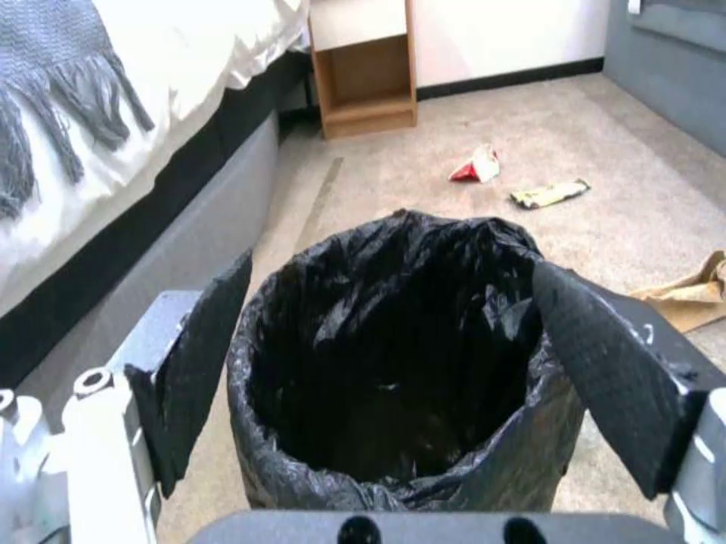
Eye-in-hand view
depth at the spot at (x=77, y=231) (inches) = 18.9
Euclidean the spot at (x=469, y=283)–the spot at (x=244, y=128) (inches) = 34.6
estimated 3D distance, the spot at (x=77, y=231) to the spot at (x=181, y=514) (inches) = 12.6
